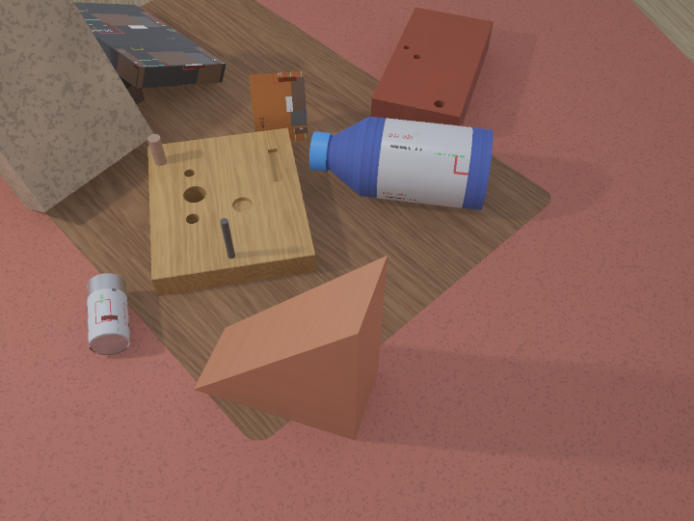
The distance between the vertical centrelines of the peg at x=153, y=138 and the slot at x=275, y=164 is 9.1 centimeters.
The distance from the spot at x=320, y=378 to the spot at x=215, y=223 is 18.1 centimeters.
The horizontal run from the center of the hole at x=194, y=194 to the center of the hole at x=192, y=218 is 2.5 centimeters.
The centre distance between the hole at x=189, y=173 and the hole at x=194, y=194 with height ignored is 2.4 centimeters.
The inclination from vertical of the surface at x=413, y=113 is 0°.
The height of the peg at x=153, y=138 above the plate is 2.5 centimeters.
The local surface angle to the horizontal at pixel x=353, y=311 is 49°.
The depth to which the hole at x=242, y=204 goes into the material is 0.4 centimeters.
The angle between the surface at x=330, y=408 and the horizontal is 90°.
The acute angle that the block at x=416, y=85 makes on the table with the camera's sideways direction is 72°.
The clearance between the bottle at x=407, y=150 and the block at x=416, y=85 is 2.8 centimeters.
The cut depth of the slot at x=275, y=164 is 0.4 centimeters.
